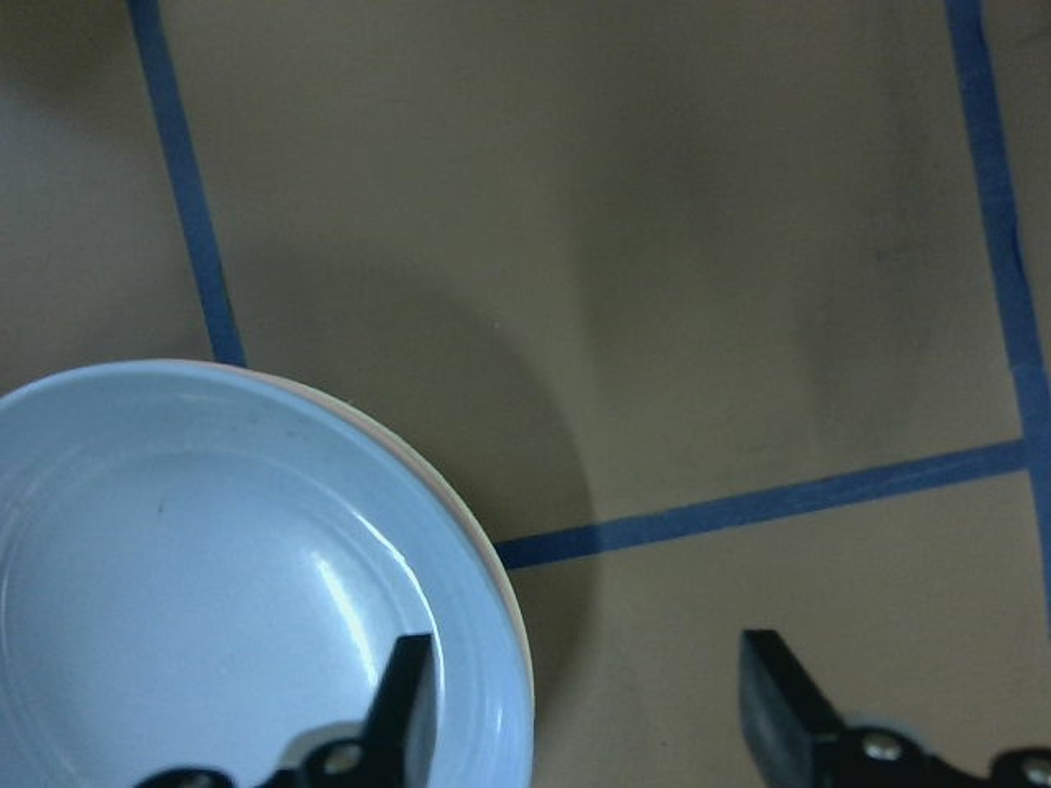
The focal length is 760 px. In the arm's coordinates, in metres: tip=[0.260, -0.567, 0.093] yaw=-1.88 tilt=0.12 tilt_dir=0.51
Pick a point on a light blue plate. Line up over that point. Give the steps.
Light blue plate: at (220, 557)
Going straight down, the gripper lands at: (589, 562)
Offset right in the picture ≈ -0.121 m
Offset up in the picture ≈ 0.003 m
Picture right, in the arm's axes = (cos(yaw), sin(yaw)) = (cos(-1.88), sin(-1.88)) = (-0.304, -0.953)
Picture up, in the arm's axes = (-sin(yaw), cos(yaw)) = (0.953, -0.304)
Move = offset right × picture right + offset up × picture up = -0.121 × (-0.304, -0.953) + 0.003 × (0.953, -0.304) = (0.040, 0.114) m
Target = tip + move = (0.260, -0.567) + (0.040, 0.114) = (0.300, -0.453) m
Length of the move = √(0.040² + 0.114²) = 0.121 m
Lined up already (within 0.02 m)? 0.121 ≥ 0.02, so no
